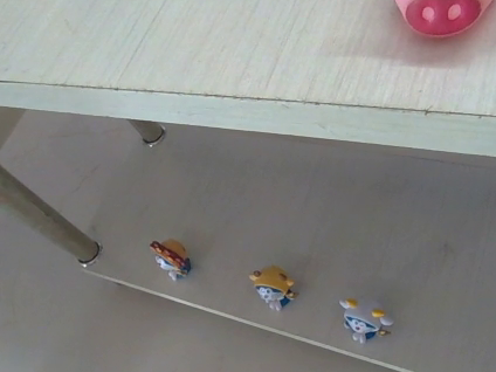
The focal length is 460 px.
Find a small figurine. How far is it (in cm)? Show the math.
Position in the image: (273, 283)
Opposite edges: (261, 295), (286, 274)
Size in pixels = sqrt((286 - 261)^2 + (295 - 274)^2) = 33 px
Actual size ≈ 2.8 cm
Distance from the camera = focal length * actual size / size in pixels = 460 * 2.8 / 33 = 39.0 cm
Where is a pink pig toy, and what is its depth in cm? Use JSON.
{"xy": [441, 2], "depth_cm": 11.6}
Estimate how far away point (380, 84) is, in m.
0.12
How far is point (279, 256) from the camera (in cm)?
43.4
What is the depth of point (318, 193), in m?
0.45
